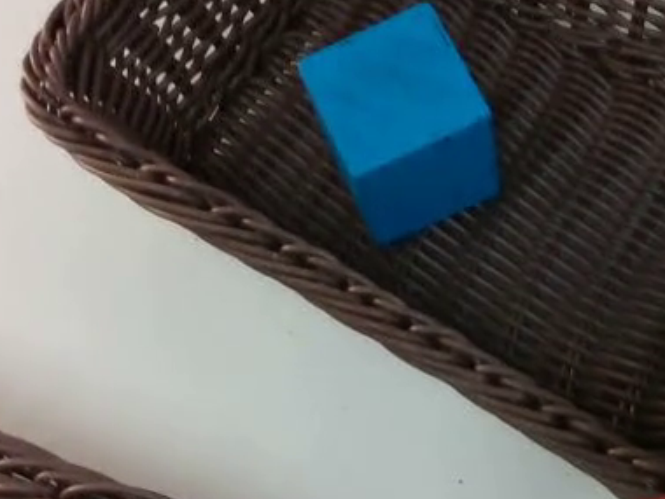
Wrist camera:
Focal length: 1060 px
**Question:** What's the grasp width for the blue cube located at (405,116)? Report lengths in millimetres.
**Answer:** Roughly 50 mm

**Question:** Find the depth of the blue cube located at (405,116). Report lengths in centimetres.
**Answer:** Roughly 34.2 cm

